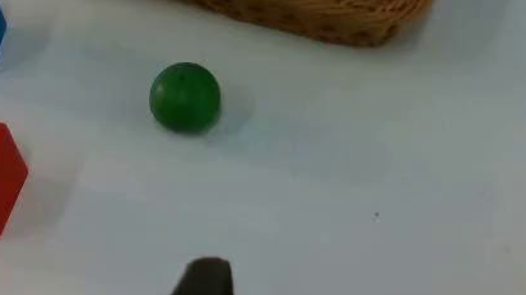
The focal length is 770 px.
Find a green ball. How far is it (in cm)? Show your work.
Pixel: (185, 93)
Opposite edges: (150, 97), (220, 97)
Apparent span = 220 - 150 = 70 px
Physical span ≈ 4.2 cm
Depth = focal length · physical span / apparent span = 770 · 4.2 / 70 = 46.2 cm
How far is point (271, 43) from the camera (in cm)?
53.7
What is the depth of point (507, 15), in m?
0.549
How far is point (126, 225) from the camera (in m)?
0.445
